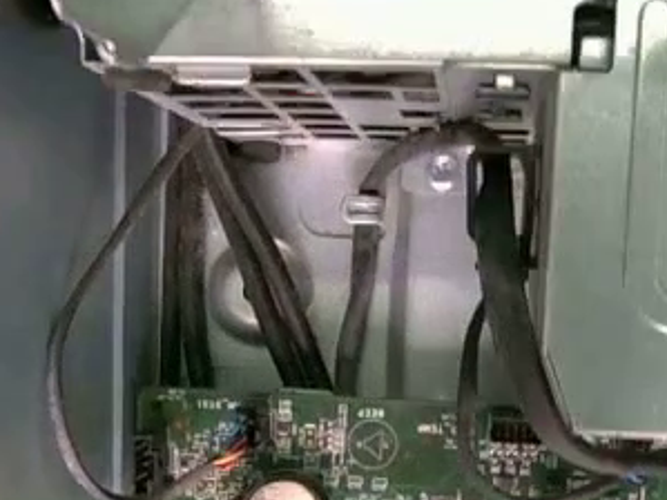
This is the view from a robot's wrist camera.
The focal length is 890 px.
### What distance separates point x=337, y=324 from the camera?
23.1 centimetres

### distance camera point x=63, y=487
19.0 centimetres

### Camera-to-point x=279, y=143 range?
22.9 centimetres

### What is the depth value of point x=248, y=469?
21.7 centimetres

### depth from camera for point x=355, y=333
22.6 centimetres

### whats closer to the camera point x=36, y=188 or point x=146, y=150
Point x=36, y=188

### Compute the norm of the vector from point x=36, y=188 to point x=337, y=324.
8.4 centimetres

